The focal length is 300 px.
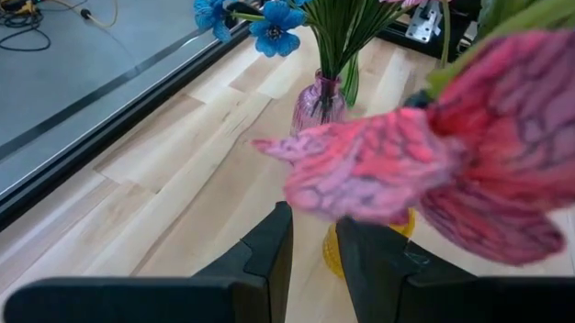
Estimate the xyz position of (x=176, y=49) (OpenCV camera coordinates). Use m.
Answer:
(-0.757, -0.770, 2.034)

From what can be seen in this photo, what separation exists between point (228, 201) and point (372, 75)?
1.218 ft

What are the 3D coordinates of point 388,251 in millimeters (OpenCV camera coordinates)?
(23, 21, 68)

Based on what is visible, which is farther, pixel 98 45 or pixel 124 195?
pixel 98 45

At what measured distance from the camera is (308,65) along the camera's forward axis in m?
0.546

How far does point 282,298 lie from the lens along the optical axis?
0.077m

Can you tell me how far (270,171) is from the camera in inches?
15.04

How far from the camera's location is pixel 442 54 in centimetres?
61.1

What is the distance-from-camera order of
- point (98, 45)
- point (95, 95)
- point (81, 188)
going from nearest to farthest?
point (81, 188)
point (95, 95)
point (98, 45)

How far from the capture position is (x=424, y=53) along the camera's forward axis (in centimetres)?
63.3

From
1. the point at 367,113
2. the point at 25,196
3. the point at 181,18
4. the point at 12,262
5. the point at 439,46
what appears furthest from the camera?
the point at 181,18

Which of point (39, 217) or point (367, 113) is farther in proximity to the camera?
point (367, 113)

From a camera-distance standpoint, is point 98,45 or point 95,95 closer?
point 95,95

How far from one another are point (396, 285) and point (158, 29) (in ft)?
8.232

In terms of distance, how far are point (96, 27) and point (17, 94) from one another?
774mm

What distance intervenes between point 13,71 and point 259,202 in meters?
2.114

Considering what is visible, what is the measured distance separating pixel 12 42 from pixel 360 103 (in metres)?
2.371

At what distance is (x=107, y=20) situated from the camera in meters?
2.143

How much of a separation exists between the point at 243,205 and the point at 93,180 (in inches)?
6.92

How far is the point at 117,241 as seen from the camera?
0.300 m

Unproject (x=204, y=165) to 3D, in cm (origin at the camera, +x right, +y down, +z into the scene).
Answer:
(-10.4, 0.5, 37.4)

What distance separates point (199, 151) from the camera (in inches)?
15.27

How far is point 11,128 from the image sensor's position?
1441mm
